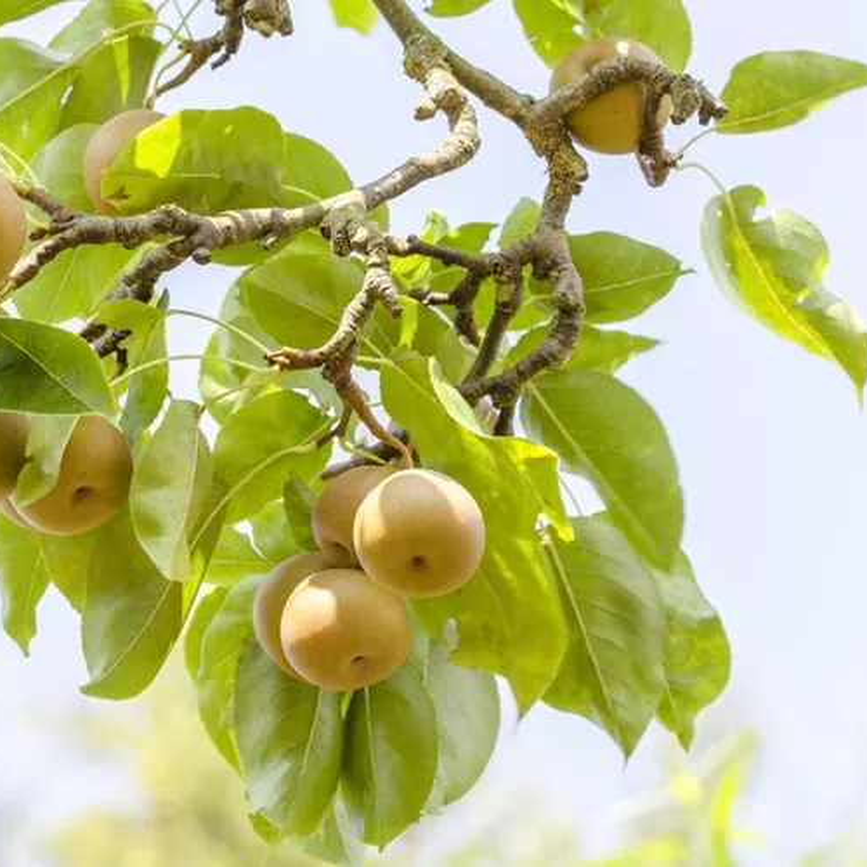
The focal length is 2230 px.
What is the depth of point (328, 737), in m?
1.068
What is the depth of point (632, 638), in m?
1.087
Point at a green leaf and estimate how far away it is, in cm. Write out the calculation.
Position in the image: (512, 514)
Opposite edges: (429, 361), (536, 697)
Apparent size = √((536 − 429)² + (697 − 361)²) = 353 px
Physical size ≈ 16.0 cm
Distance = focal length × physical size ÷ apparent size = 2230 × 16.0 ÷ 353 = 101.1 cm
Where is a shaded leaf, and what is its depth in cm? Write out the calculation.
Position in the image: (609, 633)
Opposite edges: (593, 519), (626, 756)
Apparent size = √((626 − 593)² + (756 − 519)²) = 239 px
Physical size ≈ 11.8 cm
Distance = focal length × physical size ÷ apparent size = 2230 × 11.8 ÷ 239 = 110.1 cm
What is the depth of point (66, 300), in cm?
114.0
